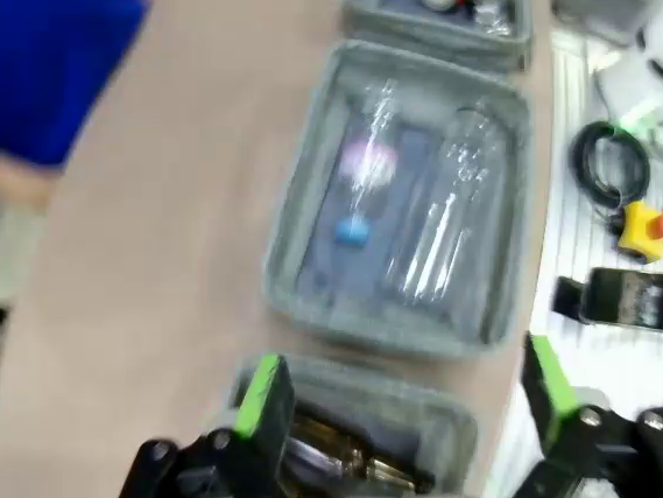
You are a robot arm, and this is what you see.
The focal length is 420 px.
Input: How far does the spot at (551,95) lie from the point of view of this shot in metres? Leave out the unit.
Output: 0.492
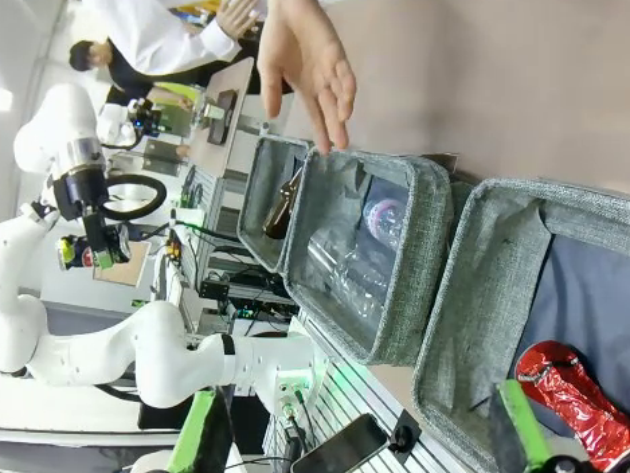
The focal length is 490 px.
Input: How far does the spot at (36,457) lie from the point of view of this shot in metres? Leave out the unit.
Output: 3.428
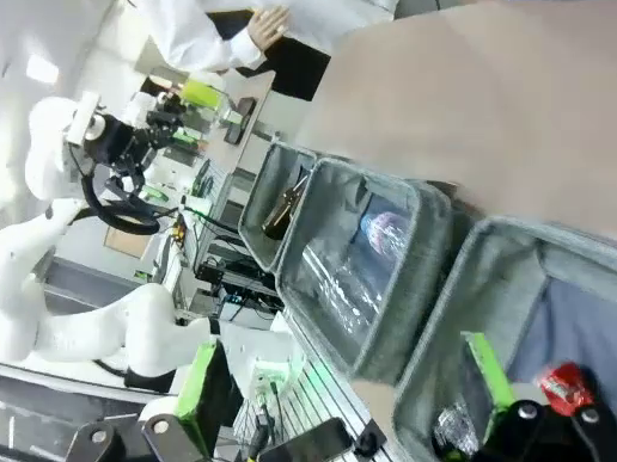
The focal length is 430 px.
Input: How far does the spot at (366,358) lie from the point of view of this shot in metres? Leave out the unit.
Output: 0.431
